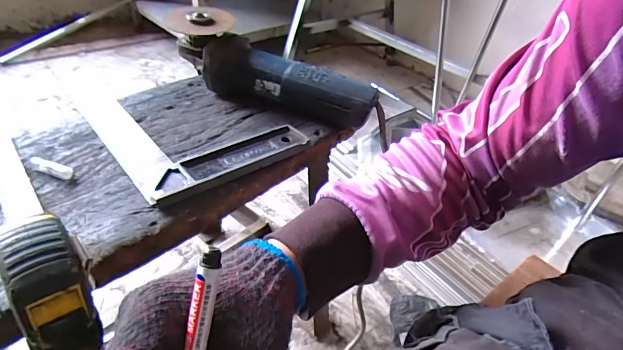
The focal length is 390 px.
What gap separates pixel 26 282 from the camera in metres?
0.207

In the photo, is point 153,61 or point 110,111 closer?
point 110,111

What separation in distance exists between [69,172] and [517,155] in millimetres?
405

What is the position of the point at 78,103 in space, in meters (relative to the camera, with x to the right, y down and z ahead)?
(-0.781, -0.241, 1.296)

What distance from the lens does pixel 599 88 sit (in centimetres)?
23.3

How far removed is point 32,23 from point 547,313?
207.9 cm

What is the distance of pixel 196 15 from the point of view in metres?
0.511

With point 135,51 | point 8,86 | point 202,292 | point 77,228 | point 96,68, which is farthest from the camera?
point 135,51

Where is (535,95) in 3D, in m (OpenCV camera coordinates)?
(0.154, -0.054, 0.267)

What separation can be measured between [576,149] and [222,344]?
0.830 feet

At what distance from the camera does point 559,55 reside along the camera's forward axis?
24.9 cm

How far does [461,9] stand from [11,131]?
146.0 centimetres

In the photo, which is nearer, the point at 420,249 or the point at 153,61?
the point at 420,249

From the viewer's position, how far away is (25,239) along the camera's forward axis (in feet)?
0.719

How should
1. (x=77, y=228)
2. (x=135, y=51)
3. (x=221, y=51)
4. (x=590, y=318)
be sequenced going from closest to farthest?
(x=590, y=318) → (x=77, y=228) → (x=221, y=51) → (x=135, y=51)

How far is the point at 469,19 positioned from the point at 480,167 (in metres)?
1.180

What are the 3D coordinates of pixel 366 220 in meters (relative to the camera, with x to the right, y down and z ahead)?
(0.040, 0.033, 0.286)

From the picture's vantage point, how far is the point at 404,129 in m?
1.146

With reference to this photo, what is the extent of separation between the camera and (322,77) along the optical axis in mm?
474

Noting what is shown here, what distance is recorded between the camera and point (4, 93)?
1.233 meters

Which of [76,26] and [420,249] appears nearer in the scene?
[420,249]

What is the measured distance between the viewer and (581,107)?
0.245 meters
